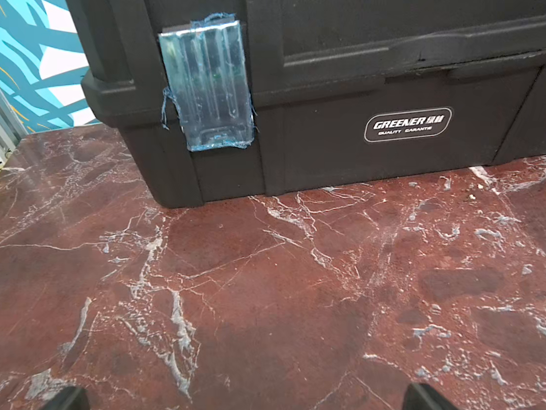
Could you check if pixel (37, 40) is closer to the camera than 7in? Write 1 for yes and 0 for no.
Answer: 0
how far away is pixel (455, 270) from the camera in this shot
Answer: 9.0in
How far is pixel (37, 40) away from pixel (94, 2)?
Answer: 10.7in
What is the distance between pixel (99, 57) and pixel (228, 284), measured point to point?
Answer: 6.1in
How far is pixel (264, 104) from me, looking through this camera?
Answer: 8.2in
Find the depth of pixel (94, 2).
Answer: 6.5in
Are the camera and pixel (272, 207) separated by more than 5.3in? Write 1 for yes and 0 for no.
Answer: 1
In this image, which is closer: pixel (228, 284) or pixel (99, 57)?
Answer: Pixel (99, 57)
